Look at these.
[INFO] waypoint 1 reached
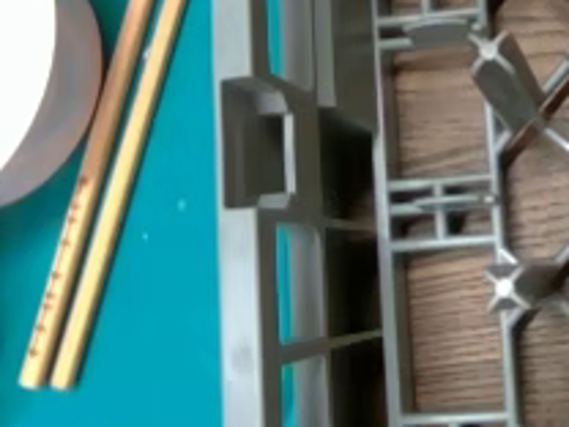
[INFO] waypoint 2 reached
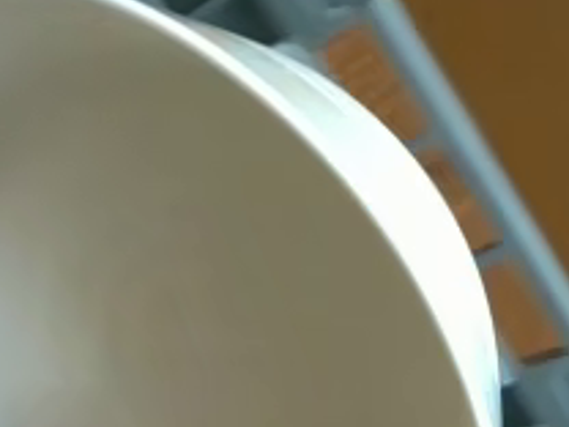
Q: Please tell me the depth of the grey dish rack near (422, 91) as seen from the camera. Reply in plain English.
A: 32.4 centimetres, roughly.
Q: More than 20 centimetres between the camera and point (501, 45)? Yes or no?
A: Yes
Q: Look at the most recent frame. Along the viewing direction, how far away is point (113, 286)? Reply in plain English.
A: Roughly 16.5 centimetres from the viewpoint.
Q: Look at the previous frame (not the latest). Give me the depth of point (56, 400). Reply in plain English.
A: Point (56, 400) sits about 33.0 centimetres away.
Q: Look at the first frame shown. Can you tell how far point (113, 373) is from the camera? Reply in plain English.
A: I'd estimate 32.2 centimetres.
